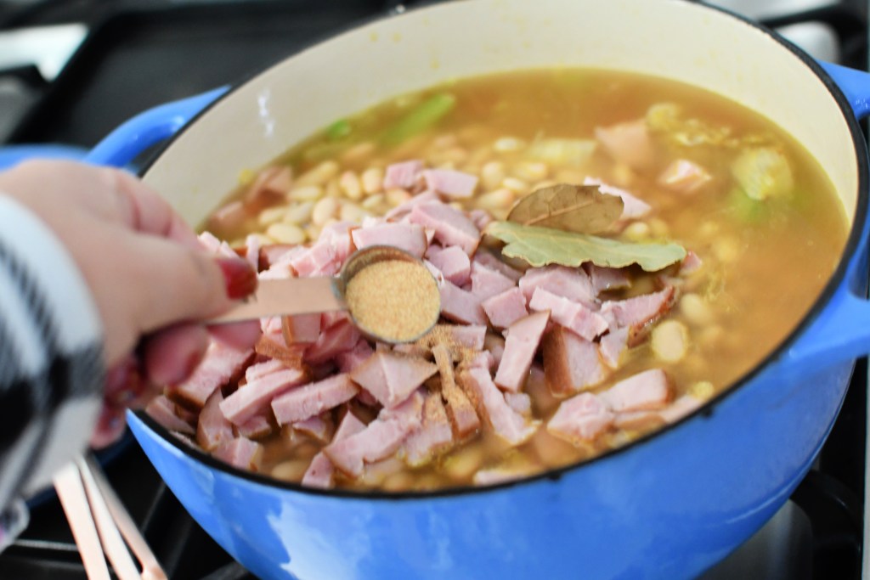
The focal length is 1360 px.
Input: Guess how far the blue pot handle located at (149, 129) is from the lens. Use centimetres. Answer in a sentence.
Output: The blue pot handle located at (149, 129) appears at a camera distance of 52.2 cm.
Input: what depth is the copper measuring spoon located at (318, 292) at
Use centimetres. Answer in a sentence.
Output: The distance between the lens and the copper measuring spoon located at (318, 292) is 41.4 cm.
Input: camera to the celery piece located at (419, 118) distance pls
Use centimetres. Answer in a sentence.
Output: The camera depth at the celery piece located at (419, 118) is 59.8 cm.
